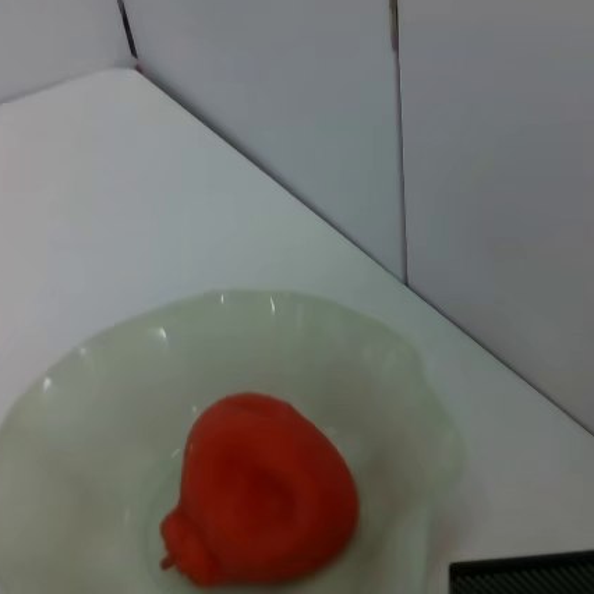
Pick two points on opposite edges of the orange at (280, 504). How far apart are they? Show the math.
Real span ≈ 8.4 cm
Edges: (181, 474), (355, 528)
Apparent span = √((355 - 181)² + (528 - 474)²) = 182 px
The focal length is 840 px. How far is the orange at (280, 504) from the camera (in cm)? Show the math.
Depth = focal length · real span / apparent span = 840 · 8.4 / 182 = 38.8 cm
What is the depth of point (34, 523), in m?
0.380
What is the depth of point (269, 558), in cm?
36.4
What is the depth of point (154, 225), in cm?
60.3
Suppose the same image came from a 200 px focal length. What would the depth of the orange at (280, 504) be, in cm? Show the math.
Depth = focal length · real span / apparent span = 200 · 8.4 / 182 = 9.2 cm
